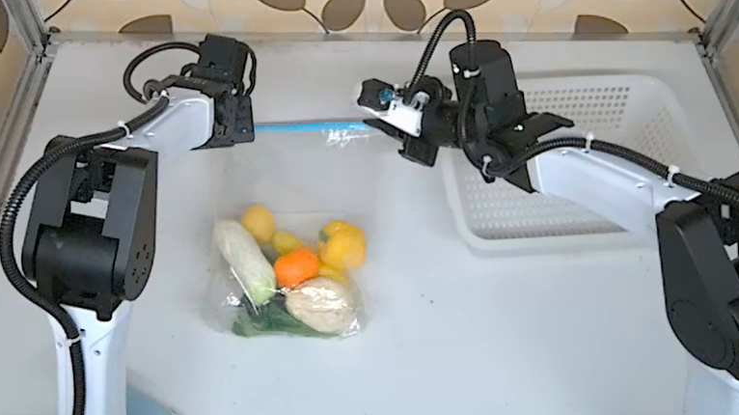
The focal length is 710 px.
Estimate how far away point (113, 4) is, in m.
1.216
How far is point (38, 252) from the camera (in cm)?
57.9
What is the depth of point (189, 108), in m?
0.730
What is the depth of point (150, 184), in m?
0.595
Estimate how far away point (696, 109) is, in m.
1.139
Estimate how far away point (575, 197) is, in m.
0.648
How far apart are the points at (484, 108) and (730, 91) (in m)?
0.698
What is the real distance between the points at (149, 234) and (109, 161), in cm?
7.1
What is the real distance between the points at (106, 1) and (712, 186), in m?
0.971
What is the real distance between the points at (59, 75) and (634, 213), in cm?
95.7
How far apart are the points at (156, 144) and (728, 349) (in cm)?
48.8
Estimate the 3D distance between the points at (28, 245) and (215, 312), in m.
0.340
